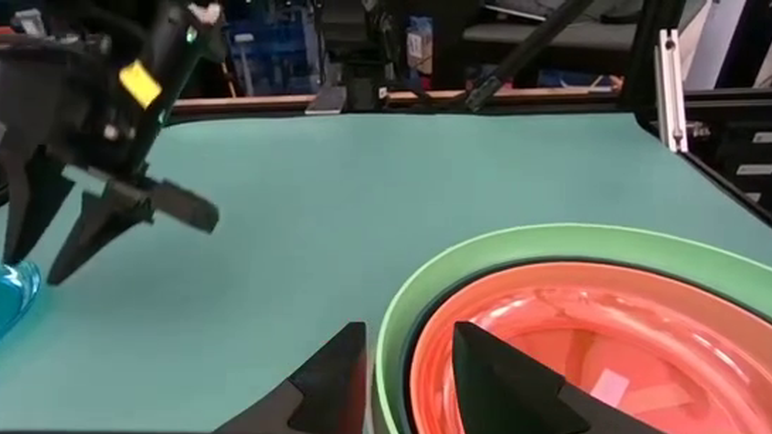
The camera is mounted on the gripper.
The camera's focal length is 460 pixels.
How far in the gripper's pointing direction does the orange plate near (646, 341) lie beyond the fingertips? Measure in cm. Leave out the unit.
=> 11.8
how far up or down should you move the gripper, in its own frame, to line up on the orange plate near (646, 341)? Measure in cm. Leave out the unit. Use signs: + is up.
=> -6.8
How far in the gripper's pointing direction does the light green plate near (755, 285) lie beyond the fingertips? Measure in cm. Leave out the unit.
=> 15.2
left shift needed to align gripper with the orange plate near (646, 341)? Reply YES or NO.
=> NO
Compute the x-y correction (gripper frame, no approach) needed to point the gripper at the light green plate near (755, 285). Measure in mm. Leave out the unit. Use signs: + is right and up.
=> [221, -51]
